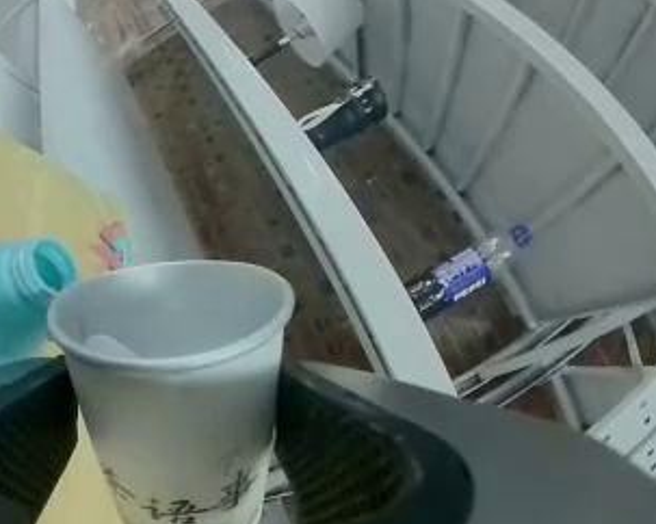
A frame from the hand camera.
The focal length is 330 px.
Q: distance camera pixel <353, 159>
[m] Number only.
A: 1.139
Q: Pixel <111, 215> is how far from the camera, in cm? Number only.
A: 38.5
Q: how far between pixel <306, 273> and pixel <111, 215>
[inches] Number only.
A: 28.2
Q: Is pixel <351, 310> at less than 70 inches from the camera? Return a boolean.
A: true
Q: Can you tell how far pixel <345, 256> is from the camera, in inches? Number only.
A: 15.5
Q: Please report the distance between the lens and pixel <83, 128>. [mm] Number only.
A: 621
